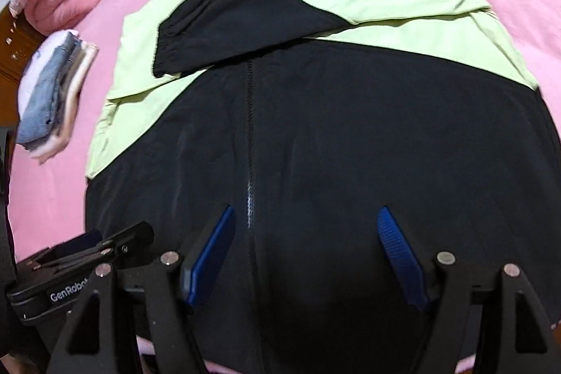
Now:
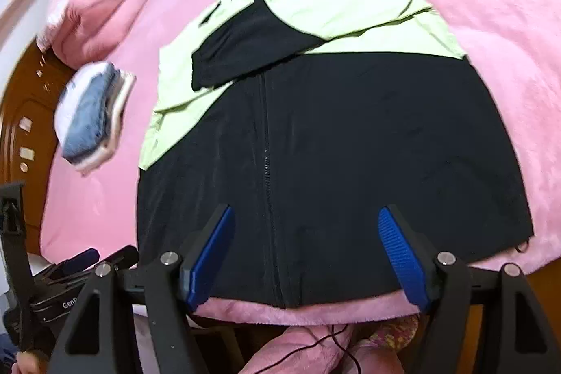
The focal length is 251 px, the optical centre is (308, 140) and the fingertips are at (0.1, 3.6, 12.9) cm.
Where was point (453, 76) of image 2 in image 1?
[517, 109]
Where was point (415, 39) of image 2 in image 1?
[475, 47]
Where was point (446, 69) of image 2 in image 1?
[510, 99]
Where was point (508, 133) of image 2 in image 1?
out of view
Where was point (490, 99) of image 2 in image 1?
[560, 151]
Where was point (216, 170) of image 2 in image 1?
[178, 193]
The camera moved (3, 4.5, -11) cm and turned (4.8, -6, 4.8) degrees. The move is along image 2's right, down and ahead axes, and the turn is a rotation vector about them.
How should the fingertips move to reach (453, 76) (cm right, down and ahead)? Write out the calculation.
Match in image 1: (517, 109)
Lens distortion: too large to triangulate
Estimated depth ~ 24.6 cm
Right of the camera ~ 16.6 cm
Down from the camera ~ -7.4 cm
From the fingertips = (right, down, depth) - fingertips = (16.6, -7.4, 24.6) - (0.1, 3.6, 12.9) = (16.5, -11.0, 11.7) cm
Would the fingertips close on that exact spot? no
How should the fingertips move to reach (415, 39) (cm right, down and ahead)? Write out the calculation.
Match in image 1: (475, 47)
Lens distortion: too large to triangulate
Estimated depth ~ 28.3 cm
Right of the camera ~ 13.7 cm
Down from the camera ~ -13.1 cm
From the fingertips = (right, down, depth) - fingertips = (13.7, -13.1, 28.3) - (0.1, 3.6, 12.9) = (13.6, -16.7, 15.4) cm
Would the fingertips close on that exact spot? no
